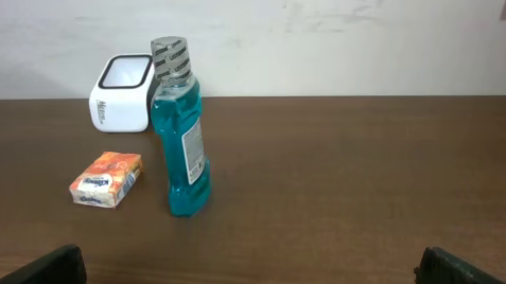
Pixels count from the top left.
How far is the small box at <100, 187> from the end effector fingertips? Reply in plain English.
Approximately 0.325 m.
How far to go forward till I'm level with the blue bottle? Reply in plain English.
Roughly 0.209 m ahead of the tips.
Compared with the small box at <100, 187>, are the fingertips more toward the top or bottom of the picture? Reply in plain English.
The fingertips are closer to the bottom edge than the small box at <100, 187>.
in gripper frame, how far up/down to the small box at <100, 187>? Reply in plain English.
Move the gripper 0.134 m down.
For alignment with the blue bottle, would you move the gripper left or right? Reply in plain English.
Looks like left.
